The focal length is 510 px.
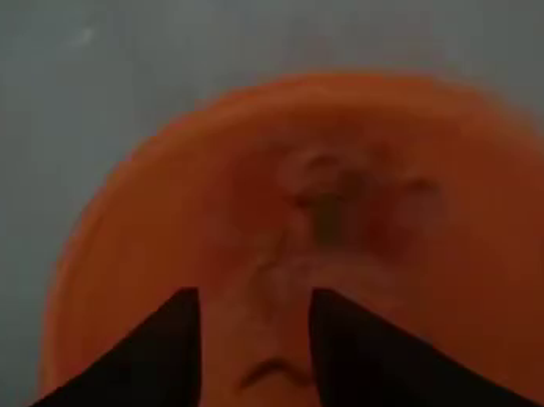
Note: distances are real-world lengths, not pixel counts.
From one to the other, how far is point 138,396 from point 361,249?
0.162 metres

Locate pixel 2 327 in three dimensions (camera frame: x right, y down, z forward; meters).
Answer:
(-0.145, 0.067, 0.257)

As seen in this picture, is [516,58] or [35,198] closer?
[516,58]

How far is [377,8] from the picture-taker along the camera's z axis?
20.9 cm

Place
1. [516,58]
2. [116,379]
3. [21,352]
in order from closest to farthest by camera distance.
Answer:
[116,379] < [516,58] < [21,352]

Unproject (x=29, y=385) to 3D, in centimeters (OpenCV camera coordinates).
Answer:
(-13.4, 10.1, 26.5)

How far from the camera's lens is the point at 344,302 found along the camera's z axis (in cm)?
9.8

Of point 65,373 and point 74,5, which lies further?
point 74,5

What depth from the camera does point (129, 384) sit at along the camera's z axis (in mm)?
62

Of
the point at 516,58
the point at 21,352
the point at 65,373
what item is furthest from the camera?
the point at 21,352

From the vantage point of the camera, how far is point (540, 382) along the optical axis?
0.154 m

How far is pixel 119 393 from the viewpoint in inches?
2.33

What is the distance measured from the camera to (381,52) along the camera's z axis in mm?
213

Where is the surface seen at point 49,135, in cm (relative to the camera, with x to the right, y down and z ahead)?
(-10.4, -3.2, 22.8)

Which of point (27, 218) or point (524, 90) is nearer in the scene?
point (524, 90)

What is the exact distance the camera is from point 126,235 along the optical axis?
14.2cm

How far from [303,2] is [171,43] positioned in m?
0.056

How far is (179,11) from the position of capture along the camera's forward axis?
212 millimetres

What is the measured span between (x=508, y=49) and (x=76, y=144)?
0.185 m

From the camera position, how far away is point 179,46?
0.216m

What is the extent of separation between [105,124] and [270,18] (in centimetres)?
8.5

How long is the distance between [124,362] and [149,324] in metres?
0.014
